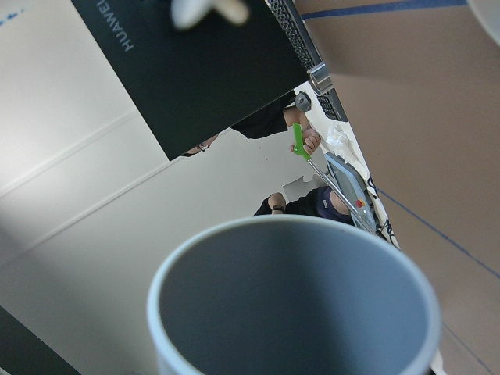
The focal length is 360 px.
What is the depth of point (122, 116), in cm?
245.7
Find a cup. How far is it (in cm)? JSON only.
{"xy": [269, 294], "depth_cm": 15.7}
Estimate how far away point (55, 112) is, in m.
2.375
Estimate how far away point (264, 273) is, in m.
0.153
